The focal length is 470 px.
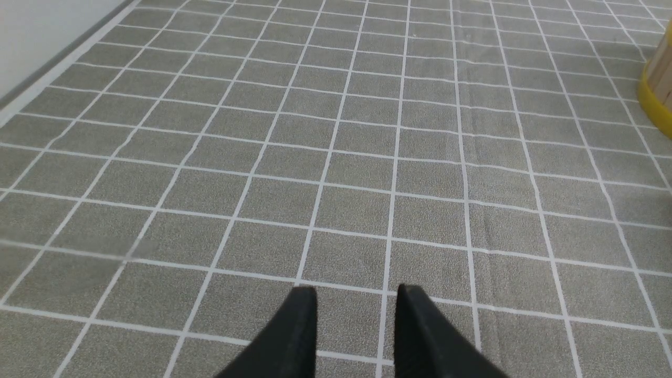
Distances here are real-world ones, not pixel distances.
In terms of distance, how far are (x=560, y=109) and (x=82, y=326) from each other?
38.1 cm

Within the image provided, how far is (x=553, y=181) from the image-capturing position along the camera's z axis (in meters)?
0.334

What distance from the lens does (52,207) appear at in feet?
0.967

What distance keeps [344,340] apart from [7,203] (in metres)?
0.226

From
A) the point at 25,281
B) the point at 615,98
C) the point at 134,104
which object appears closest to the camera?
the point at 25,281

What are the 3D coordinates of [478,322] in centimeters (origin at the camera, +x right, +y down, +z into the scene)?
(7.3, 6.7, 25.0)

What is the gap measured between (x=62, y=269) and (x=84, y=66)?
0.756 feet

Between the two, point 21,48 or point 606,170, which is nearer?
point 606,170

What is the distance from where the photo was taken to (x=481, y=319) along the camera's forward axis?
25.1 cm

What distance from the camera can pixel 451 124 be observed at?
1.244ft

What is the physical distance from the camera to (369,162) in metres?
0.341

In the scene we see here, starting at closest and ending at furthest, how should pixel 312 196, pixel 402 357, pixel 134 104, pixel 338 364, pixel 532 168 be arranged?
pixel 402 357
pixel 338 364
pixel 312 196
pixel 532 168
pixel 134 104

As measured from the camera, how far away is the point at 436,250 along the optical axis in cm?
28.4

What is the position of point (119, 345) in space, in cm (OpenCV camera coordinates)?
(-10.6, 7.3, 23.1)

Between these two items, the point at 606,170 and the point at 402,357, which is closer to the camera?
the point at 402,357

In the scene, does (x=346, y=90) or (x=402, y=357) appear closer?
(x=402, y=357)

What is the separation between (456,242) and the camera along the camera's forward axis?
0.289 m

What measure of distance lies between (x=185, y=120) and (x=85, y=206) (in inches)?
4.04

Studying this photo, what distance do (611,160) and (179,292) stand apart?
316 mm

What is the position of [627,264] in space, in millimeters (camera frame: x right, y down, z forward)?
(171, 41, 283)

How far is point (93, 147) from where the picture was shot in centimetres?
33.9

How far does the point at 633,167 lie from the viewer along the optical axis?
350mm

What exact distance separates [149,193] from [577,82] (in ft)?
1.247
